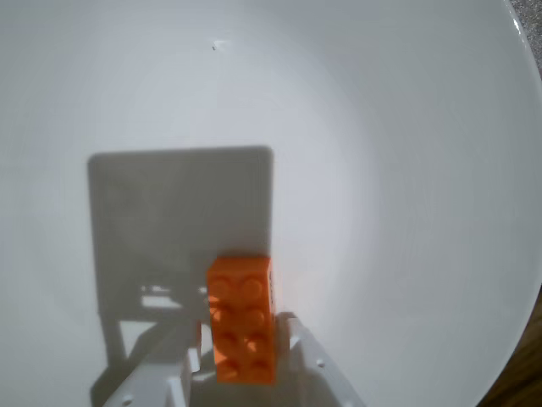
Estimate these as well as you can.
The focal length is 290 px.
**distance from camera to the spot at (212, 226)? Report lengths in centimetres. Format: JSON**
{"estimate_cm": 10.6}

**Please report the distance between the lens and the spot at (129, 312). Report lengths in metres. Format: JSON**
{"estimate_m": 0.115}

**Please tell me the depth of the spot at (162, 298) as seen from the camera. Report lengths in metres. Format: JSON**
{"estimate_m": 0.113}

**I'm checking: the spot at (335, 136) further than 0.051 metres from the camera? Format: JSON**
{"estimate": true}

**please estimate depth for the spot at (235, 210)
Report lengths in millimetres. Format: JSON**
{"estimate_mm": 104}

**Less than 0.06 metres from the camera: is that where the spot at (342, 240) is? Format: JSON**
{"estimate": false}

